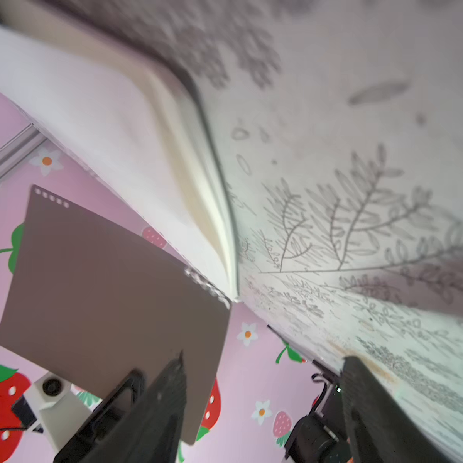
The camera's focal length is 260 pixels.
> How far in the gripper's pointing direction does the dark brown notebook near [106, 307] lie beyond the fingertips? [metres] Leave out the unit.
0.141
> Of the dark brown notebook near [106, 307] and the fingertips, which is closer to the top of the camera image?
the dark brown notebook near [106, 307]
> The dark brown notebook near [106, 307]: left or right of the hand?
left
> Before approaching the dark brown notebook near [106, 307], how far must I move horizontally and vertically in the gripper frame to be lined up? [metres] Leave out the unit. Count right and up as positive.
-0.162, -0.097
